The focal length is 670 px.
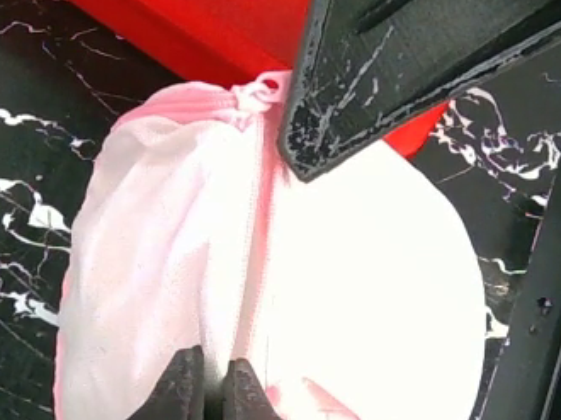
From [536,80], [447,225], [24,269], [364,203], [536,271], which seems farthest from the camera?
[536,80]

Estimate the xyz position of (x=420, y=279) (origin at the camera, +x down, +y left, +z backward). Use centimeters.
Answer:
(2.1, -4.1, -19.8)

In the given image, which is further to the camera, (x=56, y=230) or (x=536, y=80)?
(x=536, y=80)

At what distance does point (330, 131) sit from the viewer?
0.529 ft

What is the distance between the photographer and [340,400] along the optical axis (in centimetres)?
16.8

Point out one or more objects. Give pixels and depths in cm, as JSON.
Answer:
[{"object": "zip", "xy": [255, 237], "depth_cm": 15.2}]

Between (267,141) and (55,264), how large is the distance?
0.208 m

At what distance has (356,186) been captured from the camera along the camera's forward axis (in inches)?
7.65

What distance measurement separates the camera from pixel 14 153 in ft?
1.158

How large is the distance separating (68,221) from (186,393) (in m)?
0.250

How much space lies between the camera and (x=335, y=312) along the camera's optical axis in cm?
17.3

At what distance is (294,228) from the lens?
17.1 centimetres

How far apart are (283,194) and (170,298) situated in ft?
0.128

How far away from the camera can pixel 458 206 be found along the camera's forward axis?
393 mm

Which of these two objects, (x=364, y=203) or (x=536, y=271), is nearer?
(x=364, y=203)

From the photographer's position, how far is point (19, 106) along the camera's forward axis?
1.190ft

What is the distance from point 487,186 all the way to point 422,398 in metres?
0.241

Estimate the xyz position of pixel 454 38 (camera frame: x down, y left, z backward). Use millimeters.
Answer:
(-37, -37, -152)
